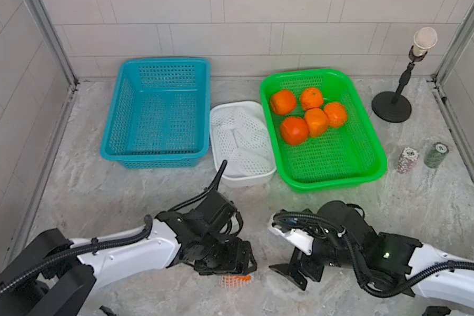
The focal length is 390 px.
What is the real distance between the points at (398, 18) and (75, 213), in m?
1.001
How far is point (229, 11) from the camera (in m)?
1.074
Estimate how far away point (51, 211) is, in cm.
93.0
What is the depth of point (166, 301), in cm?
80.5
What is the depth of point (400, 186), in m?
0.982
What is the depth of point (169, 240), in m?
0.591
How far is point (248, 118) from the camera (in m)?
0.996
